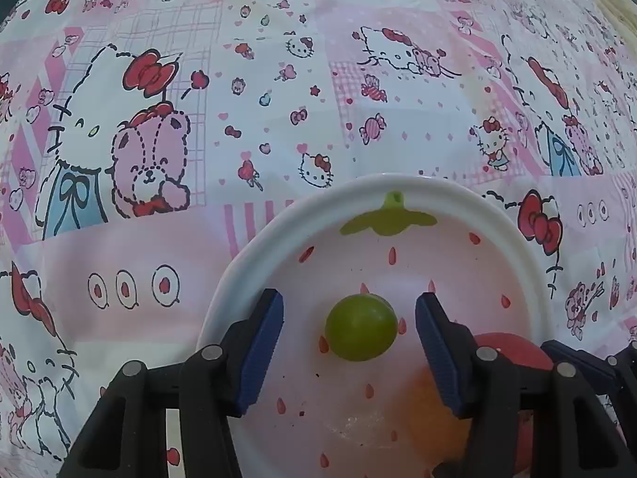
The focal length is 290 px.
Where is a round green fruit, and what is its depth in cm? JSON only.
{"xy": [363, 323], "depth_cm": 11.8}
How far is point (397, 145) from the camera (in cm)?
14.9
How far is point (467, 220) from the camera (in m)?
0.148
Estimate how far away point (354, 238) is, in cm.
13.9
